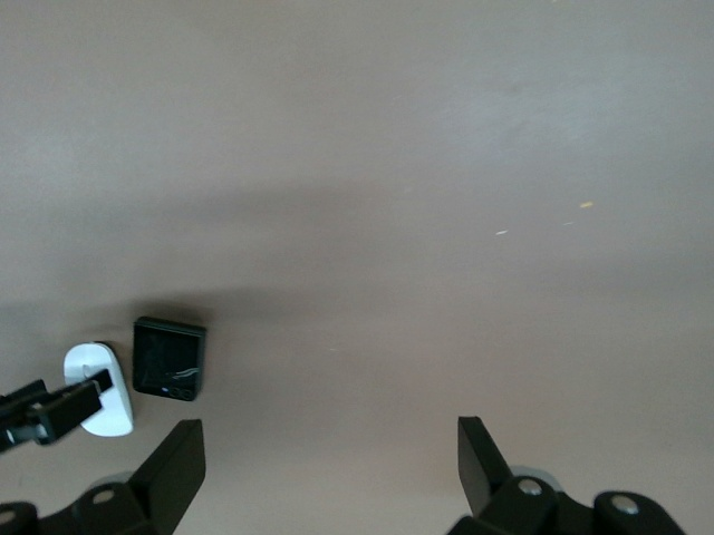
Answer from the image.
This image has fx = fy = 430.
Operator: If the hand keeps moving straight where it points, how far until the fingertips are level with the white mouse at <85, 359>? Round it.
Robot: Approximately 11 in.
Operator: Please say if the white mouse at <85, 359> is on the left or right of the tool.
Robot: Left, no doubt.
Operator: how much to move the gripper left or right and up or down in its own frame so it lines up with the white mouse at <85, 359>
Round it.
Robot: It's 11 in left and 3 in down in the gripper's frame.
